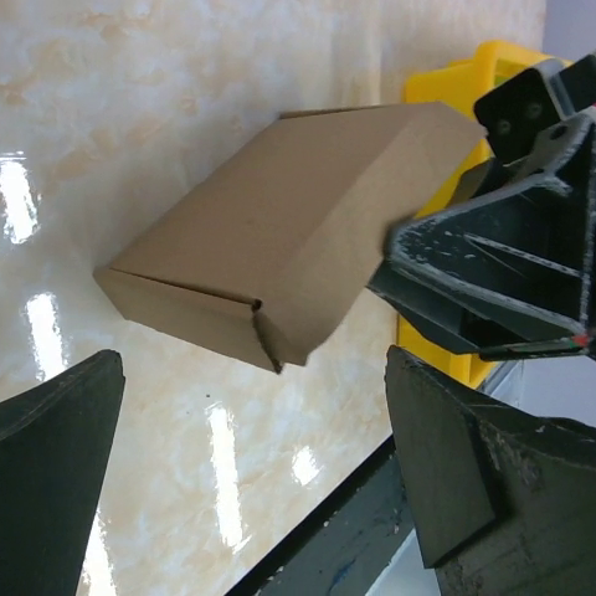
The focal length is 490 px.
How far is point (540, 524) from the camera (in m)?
0.07
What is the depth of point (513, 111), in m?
0.25
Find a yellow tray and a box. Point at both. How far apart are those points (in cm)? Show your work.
Yellow tray: at (458, 83), depth ≈ 31.3 cm
Box: at (255, 267), depth ≈ 15.1 cm
Difference across the image ≈ 18.8 cm
Depth difference = 31.3 − 15.1 = 16.2 cm
Total distance = √(difference across the image² + depth difference²) = √(18.8² + 16.2²) = 24.8 cm
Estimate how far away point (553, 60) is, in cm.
24.5
